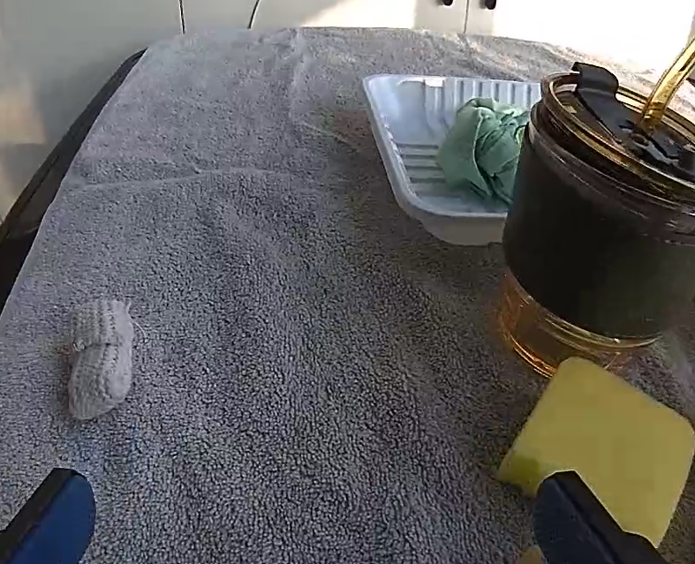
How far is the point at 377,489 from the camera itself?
0.18 metres

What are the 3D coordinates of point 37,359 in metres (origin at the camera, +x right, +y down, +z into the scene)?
(-0.140, 0.033, 0.217)

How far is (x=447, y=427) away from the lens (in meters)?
0.20

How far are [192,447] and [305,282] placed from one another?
10.3 cm

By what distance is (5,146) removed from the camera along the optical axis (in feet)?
2.40

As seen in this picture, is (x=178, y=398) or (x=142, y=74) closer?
(x=178, y=398)

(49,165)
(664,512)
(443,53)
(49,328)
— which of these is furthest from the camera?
(443,53)

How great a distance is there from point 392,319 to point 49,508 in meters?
0.18

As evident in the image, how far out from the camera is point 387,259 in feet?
0.90

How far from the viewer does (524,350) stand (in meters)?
0.23

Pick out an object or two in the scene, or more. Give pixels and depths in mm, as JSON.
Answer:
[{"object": "square yellow sponge", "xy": [599, 447], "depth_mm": 169}, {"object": "green cloth", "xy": [484, 147], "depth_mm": 299}, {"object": "towel-covered bench", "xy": [281, 324], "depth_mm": 239}]

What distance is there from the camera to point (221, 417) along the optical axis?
8.06 inches

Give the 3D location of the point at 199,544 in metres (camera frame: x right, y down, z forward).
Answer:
(-0.050, 0.089, 0.165)

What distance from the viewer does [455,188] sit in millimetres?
327

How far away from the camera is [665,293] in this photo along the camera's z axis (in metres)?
0.17

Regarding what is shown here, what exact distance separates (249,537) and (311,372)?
0.08 meters

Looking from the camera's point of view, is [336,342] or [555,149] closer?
[555,149]

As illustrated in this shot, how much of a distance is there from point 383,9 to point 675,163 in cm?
59.9
